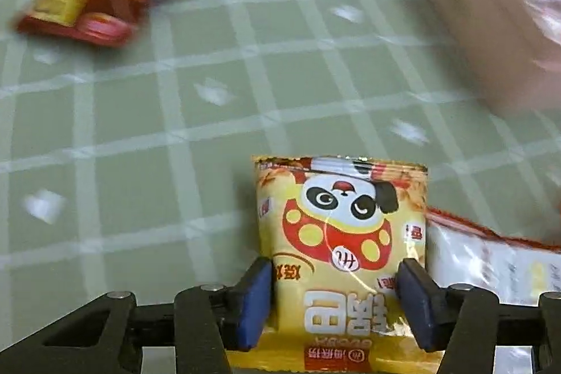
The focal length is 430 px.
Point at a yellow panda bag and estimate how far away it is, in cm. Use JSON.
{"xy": [339, 222], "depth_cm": 14.8}
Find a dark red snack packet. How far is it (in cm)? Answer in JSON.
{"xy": [102, 3], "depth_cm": 21.3}
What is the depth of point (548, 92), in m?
0.253
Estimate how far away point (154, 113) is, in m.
0.205
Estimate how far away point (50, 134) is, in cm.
18.2
